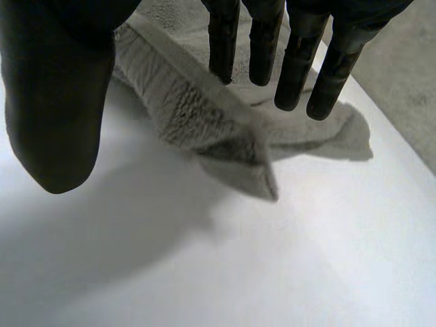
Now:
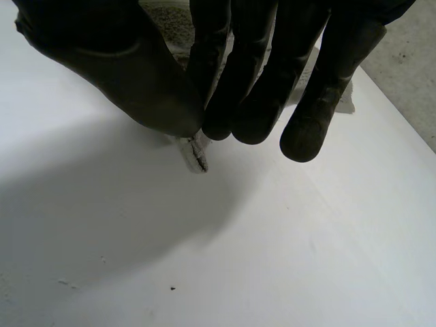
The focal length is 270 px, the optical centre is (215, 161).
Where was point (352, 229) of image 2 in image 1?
[366, 310]
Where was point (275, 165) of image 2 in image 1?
[281, 235]
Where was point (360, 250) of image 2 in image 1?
out of view
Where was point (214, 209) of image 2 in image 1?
[207, 299]
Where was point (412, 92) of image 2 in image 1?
[431, 135]
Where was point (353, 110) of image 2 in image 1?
[371, 157]
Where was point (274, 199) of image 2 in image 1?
[278, 279]
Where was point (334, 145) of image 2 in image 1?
[347, 203]
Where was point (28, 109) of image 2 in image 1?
[7, 185]
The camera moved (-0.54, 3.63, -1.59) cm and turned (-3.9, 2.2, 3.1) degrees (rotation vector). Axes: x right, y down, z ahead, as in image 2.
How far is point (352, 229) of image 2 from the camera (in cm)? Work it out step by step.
In image 1: (366, 310)
Lens distortion: small
With the camera's turn undone = (366, 310) rotated by (3.9, -2.2, -3.1) degrees = (355, 277)
Disparity in y = 277 - 229 = 48 px
Pixels from centre = 277 - 161 = 116 px
Depth = (focal length * move down - pixels from centre * move ahead) / disparity = (270 * 3.63 - 116 * (-1.59)) / 48 = (980.1 - (-184.44)) / 48 = 1164.54 / 48 = 24.3 cm
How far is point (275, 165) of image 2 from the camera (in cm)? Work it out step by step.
In image 1: (281, 235)
Lens distortion: small
With the camera's turn undone = (281, 235) rotated by (3.9, -2.2, -3.1) degrees = (272, 212)
Disparity in y = 212 - 165 = 47 px
Pixels from centre = 212 - 161 = 51 px
Depth = (focal length * move down - pixels from centre * move ahead) / disparity = (270 * 3.63 - 51 * (-1.59)) / 47 = (980.1 - (-81.09)) / 47 = 1061.19 / 47 = 22.6 cm
